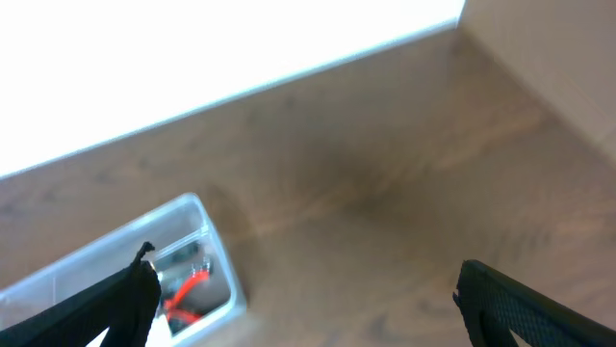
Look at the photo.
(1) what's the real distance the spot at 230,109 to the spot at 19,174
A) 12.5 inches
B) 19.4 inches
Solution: B
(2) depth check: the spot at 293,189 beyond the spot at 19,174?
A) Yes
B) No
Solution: B
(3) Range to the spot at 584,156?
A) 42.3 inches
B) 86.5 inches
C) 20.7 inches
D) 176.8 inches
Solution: C
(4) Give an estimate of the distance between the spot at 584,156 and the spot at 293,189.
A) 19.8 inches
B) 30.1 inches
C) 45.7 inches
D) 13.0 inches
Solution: A
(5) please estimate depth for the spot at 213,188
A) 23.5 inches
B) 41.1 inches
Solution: A
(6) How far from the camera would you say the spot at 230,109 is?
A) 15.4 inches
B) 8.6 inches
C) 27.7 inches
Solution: C
